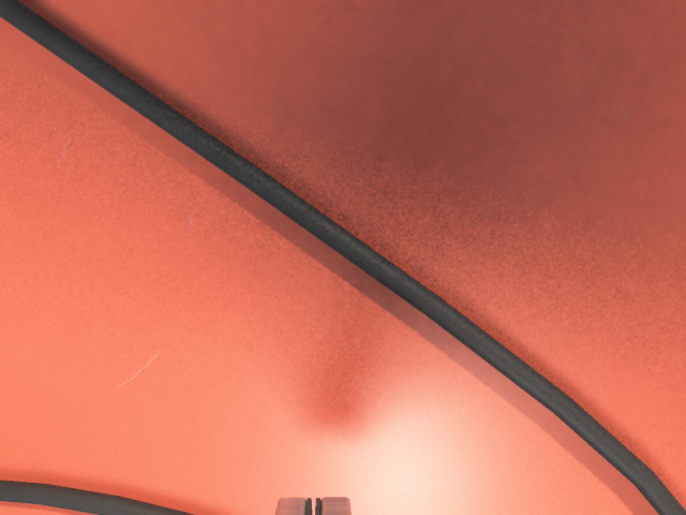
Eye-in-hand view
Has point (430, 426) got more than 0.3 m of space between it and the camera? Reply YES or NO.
NO
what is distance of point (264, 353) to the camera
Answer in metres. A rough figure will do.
0.15 m
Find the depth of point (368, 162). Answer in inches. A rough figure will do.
5 in
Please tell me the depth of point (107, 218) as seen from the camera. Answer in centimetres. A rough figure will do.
15 cm
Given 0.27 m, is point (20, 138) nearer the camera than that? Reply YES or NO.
YES
